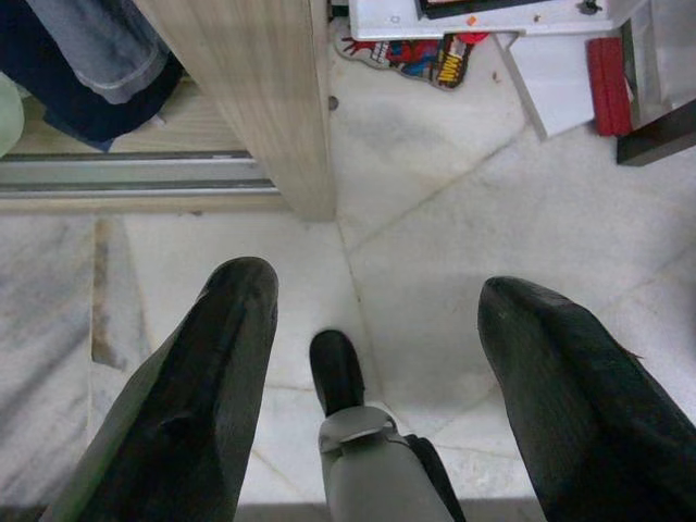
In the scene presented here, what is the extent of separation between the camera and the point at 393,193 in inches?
26.67

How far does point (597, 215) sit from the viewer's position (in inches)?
26.96

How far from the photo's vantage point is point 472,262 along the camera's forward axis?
0.679 meters

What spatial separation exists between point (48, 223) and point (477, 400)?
70.1 centimetres

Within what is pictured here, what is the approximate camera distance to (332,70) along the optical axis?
2.213 ft

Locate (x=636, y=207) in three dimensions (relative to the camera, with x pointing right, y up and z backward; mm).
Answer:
(443, 81, -685)

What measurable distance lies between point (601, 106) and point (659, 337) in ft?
1.199

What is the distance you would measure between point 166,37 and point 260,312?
0.120 m

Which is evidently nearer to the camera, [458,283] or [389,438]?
[389,438]

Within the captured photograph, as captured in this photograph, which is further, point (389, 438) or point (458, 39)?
point (458, 39)

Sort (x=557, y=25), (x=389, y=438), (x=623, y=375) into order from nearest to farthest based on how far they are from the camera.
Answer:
(x=623, y=375), (x=389, y=438), (x=557, y=25)

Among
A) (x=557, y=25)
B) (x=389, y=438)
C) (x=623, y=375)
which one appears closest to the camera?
(x=623, y=375)

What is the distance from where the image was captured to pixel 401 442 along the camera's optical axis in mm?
353

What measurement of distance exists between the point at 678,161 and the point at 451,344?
0.453 metres

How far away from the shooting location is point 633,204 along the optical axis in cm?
68.5

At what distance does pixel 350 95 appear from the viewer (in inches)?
26.60

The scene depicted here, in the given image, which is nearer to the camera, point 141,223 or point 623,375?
point 623,375

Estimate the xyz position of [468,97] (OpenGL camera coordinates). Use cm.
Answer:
(18.0, 25.0, -68.3)

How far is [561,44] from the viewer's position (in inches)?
26.16

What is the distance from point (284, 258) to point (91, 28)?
0.433 m

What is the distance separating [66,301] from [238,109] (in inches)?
23.31

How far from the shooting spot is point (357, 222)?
67.4 cm

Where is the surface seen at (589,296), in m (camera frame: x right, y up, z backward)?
(0.368, -0.057, -0.682)
